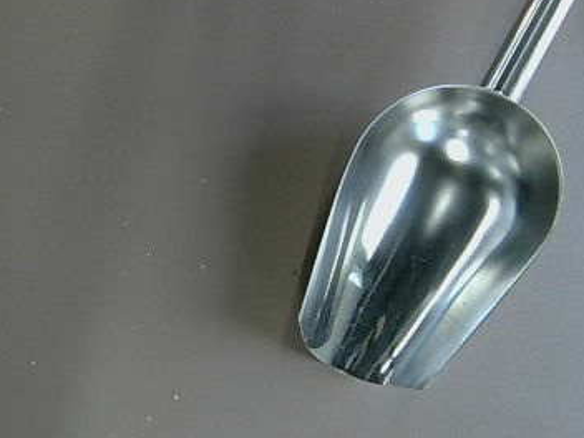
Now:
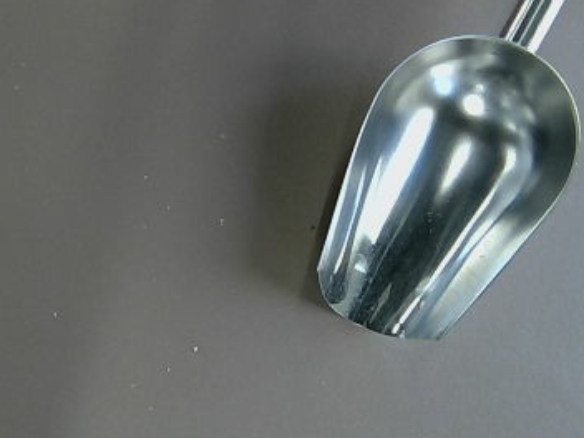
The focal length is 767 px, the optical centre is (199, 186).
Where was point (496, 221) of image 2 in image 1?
[480, 268]
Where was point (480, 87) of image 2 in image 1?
[463, 132]
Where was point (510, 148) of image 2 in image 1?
[493, 194]
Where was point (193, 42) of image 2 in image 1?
[174, 85]
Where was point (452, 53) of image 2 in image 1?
[434, 100]
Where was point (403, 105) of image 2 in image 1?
[386, 149]
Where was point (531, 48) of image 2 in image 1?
[514, 97]
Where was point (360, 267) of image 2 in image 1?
[343, 313]
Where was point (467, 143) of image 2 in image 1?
[450, 188]
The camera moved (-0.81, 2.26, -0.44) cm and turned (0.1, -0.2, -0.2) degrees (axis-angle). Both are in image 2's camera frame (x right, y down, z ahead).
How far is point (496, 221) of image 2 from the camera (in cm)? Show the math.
Same point in image 1: (480, 268)
Lens distortion: small
Corrected for the turn = (480, 268) rotated by (-0.1, 0.2, 0.2) degrees = (483, 270)
Shift in y = 270 − 221 = 49 px
Pixels from centre = 270 − 186 = 84 px
Depth = (focal length × move down − pixels from centre × move ahead) ÷ shift = (767 × 2.26 − 84 × (-0.44)) ÷ 49 = (1733.42 − (-36.96)) ÷ 49 = 1770.38 ÷ 49 = 36.1 cm
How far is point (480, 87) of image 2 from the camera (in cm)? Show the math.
Same point in image 1: (463, 132)
Lens distortion: small
Corrected for the turn = (463, 132) rotated by (-0.1, 0.2, 0.2) degrees = (466, 134)
Shift in y = 134 − 87 = 47 px
Pixels from centre = 134 − 186 = -52 px
Depth = (focal length × move down − pixels from centre × move ahead) ÷ shift = (767 × 2.26 − (-52) × (-0.44)) ÷ 47 = (1733.42 − 22.88) ÷ 47 = 1710.54 ÷ 47 = 36.4 cm
